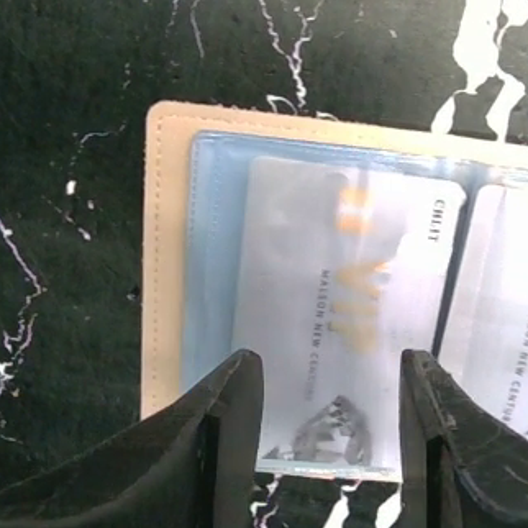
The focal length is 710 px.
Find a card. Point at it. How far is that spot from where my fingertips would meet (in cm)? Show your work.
Where the fingertips would meet: at (325, 367), depth: about 14.9 cm
Card: at (345, 225), depth: about 18.3 cm
Ahead = object depth - fingertip depth = 18.3 - 14.9 = 3.4 cm
Right of the fingertips: about 0.3 cm
Down from the fingertips: about -3.2 cm
Distance = sqrt(ahead^2 + right^2 + down^2) = sqrt(3.4^2 + 0.3^2 + (-3.2)^2) = 4.7 cm
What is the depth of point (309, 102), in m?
0.182
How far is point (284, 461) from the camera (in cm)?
20.6
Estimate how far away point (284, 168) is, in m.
0.179
